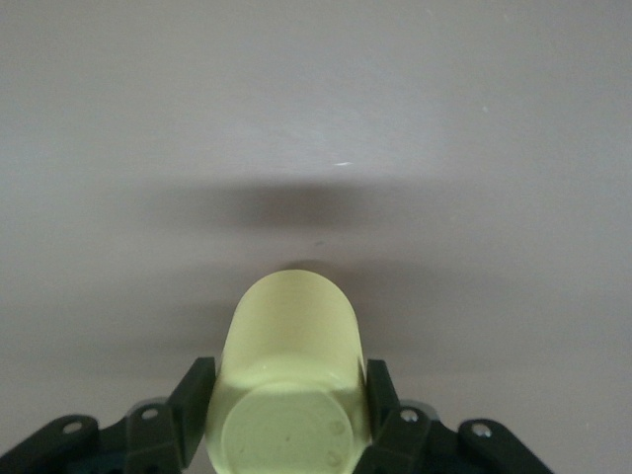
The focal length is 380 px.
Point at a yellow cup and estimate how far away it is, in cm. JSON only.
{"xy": [288, 405], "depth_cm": 12.1}
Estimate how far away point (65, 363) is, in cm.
26.4
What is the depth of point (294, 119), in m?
0.24
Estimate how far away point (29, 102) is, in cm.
23.8
